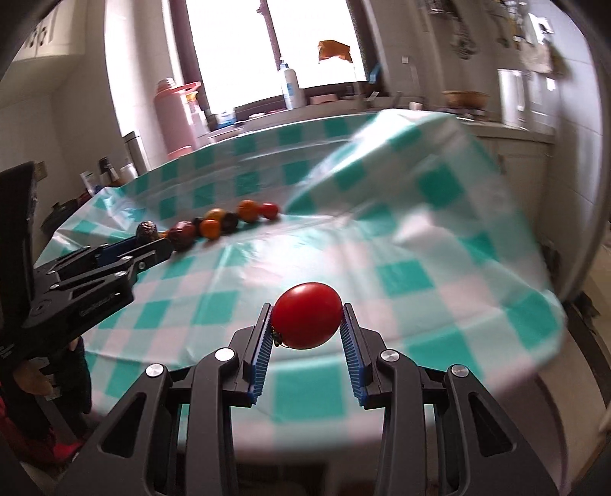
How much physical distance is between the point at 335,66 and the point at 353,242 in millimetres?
1149

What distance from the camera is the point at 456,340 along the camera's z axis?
16.4cm

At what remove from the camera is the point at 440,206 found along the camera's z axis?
0.925 feet

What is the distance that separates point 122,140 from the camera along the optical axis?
2.125 feet

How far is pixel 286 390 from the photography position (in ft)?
0.544

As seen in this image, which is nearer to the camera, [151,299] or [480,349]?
[480,349]

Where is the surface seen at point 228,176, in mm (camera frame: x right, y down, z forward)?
(-182, -177, 503)

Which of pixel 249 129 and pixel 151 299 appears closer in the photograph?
pixel 151 299

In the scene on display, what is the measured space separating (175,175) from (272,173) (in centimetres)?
27.4

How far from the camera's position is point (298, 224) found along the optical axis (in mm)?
398

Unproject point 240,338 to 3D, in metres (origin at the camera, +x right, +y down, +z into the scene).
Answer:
(-0.028, 0.035, 0.089)

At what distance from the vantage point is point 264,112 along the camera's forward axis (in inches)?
41.55

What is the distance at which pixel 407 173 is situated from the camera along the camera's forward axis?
0.313 metres

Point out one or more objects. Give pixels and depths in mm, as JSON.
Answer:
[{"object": "red tomato", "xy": [307, 315], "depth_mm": 102}, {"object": "pink thermos", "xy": [176, 115], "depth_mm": 634}, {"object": "steel flask", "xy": [134, 151], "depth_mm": 649}, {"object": "white bottle", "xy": [290, 90], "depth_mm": 927}]

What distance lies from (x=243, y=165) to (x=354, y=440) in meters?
0.538

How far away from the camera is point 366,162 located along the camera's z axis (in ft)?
1.169

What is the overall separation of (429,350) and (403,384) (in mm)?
134

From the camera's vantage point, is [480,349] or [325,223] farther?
[325,223]
